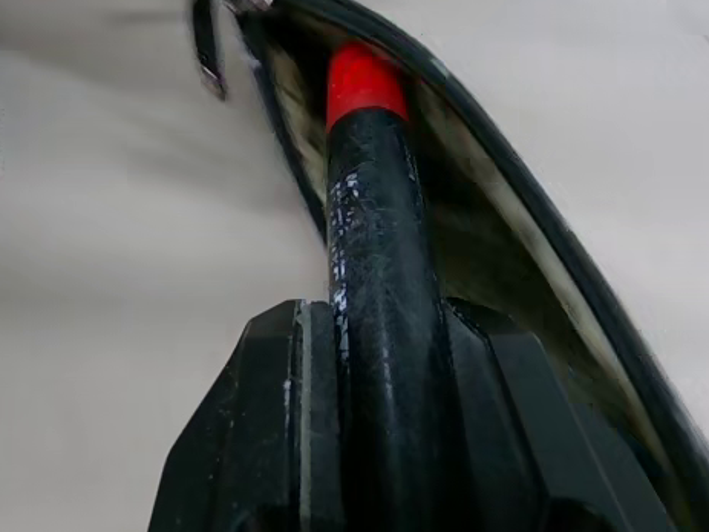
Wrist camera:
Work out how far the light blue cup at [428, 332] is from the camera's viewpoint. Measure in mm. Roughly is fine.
Not in the image.

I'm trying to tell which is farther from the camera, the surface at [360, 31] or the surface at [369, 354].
The surface at [360, 31].

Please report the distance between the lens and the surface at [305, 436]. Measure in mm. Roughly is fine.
Around 64 mm.

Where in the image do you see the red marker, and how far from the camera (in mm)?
[369, 212], 97 mm

